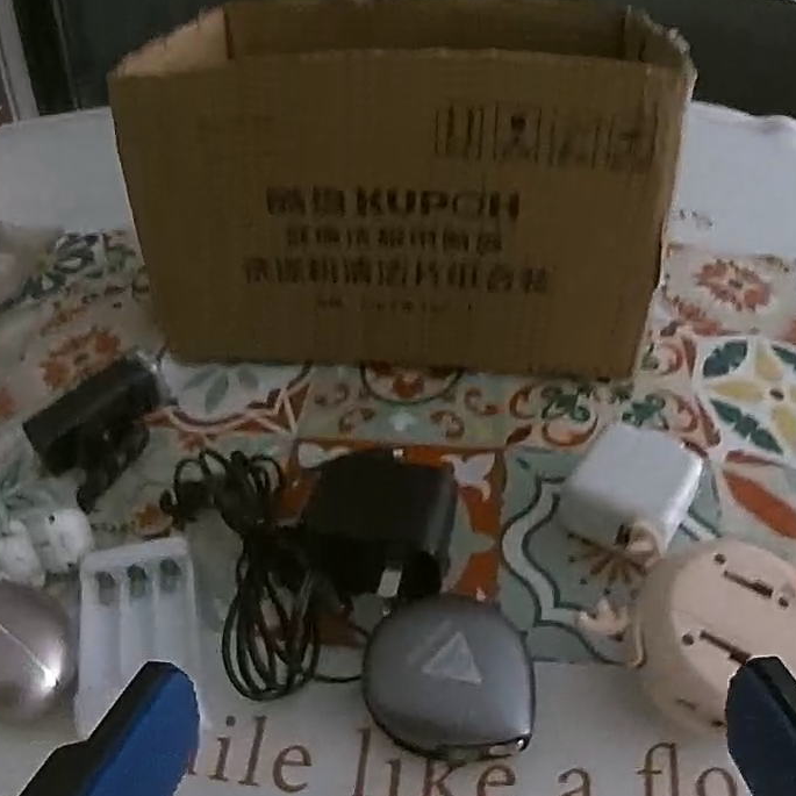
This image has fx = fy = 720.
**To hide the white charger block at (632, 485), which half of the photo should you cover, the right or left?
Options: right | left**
right

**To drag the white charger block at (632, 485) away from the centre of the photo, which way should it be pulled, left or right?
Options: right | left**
right

